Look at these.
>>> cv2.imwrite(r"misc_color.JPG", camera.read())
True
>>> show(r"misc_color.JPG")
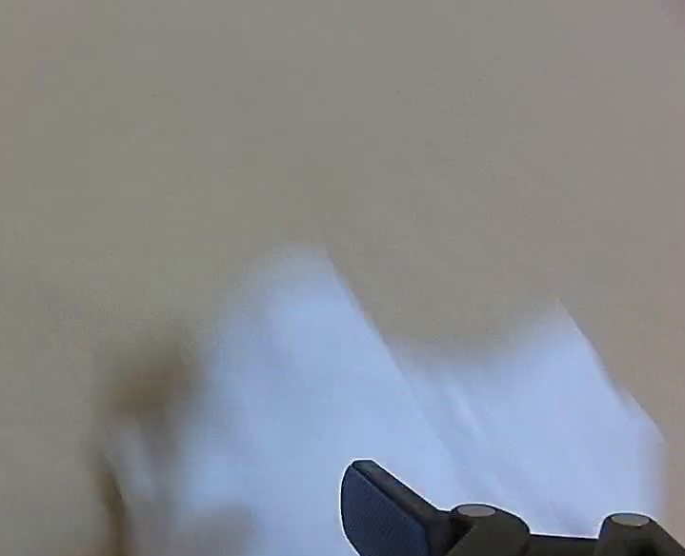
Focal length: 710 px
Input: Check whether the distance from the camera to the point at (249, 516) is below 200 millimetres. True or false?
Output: false
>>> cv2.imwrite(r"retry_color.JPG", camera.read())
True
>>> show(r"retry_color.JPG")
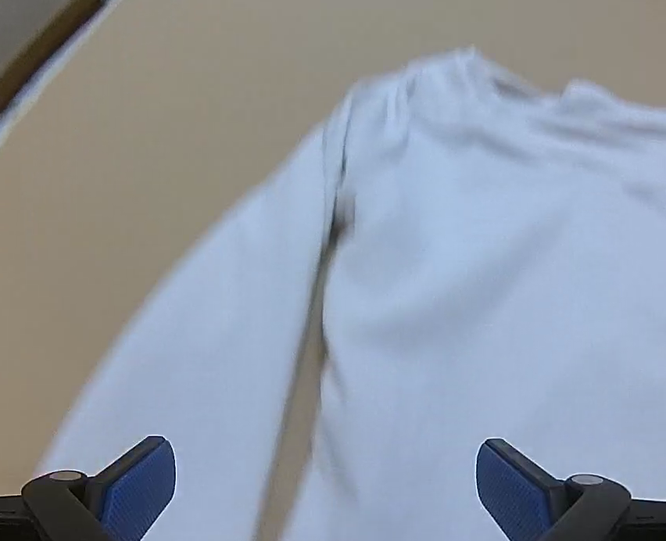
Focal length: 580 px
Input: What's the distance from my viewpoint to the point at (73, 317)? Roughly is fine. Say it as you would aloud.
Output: three hundred forty-seven millimetres
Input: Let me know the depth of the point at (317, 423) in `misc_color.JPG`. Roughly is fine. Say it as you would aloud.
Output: two hundred sixty-seven millimetres
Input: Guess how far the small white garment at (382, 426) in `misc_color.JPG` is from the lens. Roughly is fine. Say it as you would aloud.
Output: two hundred eighty-eight millimetres
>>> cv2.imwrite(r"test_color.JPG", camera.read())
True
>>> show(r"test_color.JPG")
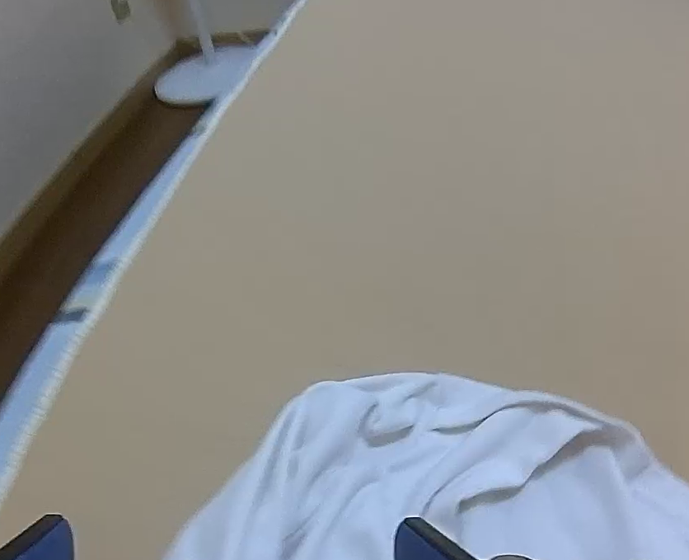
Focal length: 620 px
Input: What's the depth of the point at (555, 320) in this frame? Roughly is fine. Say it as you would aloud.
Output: three hundred seventy-nine millimetres
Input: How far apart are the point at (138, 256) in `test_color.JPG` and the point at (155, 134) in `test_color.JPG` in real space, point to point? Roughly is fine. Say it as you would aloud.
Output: one thousand five hundred seventy-nine millimetres
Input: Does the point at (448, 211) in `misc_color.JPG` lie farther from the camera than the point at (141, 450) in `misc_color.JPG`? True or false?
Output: true
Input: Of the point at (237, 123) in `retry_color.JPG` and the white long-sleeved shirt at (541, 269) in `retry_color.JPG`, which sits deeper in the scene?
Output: the point at (237, 123) in `retry_color.JPG`
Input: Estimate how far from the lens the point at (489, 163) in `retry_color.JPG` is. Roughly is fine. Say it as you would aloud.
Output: three hundred eighty-one millimetres
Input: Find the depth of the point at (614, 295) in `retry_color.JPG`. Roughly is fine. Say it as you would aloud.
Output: three hundred ten millimetres
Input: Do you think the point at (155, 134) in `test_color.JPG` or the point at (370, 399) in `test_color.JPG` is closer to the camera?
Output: the point at (370, 399) in `test_color.JPG`
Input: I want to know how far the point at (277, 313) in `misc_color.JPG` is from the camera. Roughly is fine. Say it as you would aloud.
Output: two hundred seventy-three millimetres
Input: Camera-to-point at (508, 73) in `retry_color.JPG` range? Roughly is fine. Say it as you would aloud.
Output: four hundred forty-six millimetres
